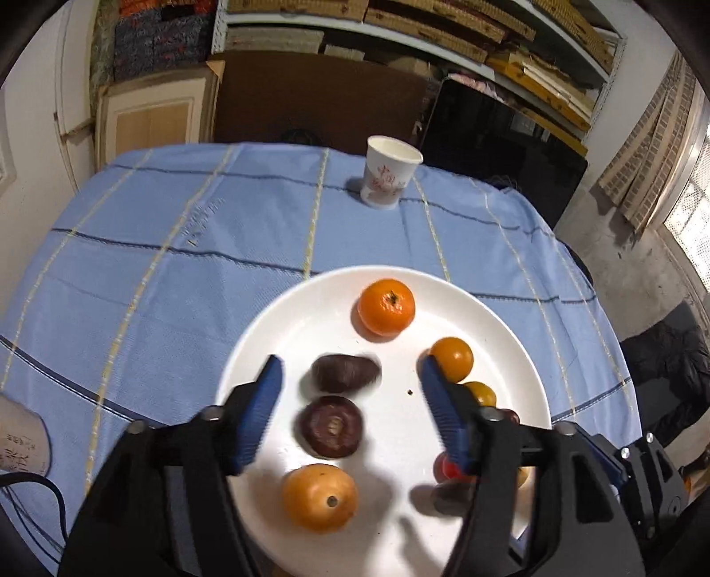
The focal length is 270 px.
1. Work out how far the paper cup @ 389,177 is from the camera's viewpoint. Tell me briefly.
31.0 cm or so.
2. What gripper opening do I need for the tangerine @ 385,307? Tell me briefly.
Looks like 4.6 cm.
3. What is the distance between the camera and the white plate @ 276,337? Tell me briefly.
I'd estimate 17.6 cm.
4. Which sits further from the lens, the orange round fruit @ 320,496 or the tangerine @ 385,307? Tell me briefly.
My answer is the tangerine.
